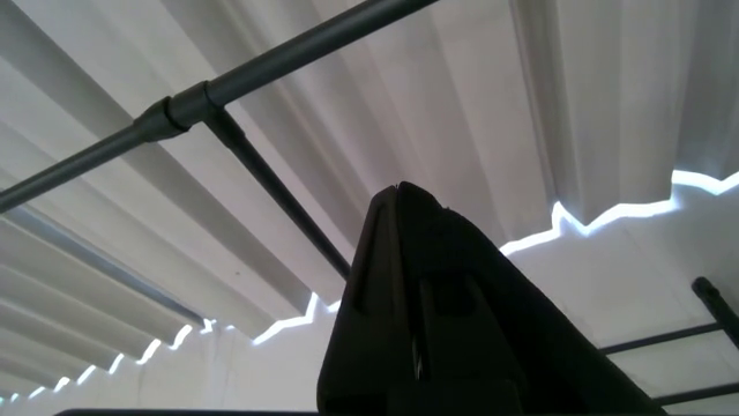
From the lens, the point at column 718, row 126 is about 1.03 m away.
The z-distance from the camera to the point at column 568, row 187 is 1.16 m.
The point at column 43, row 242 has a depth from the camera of 1.21 m.
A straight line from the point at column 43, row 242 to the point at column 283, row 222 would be 0.81 m long.
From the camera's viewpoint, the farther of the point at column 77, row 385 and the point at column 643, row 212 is the point at column 77, row 385.
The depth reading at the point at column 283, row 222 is 1.14 m.
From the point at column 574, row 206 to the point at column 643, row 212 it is 0.22 m.
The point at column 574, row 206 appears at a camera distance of 1.22 m.
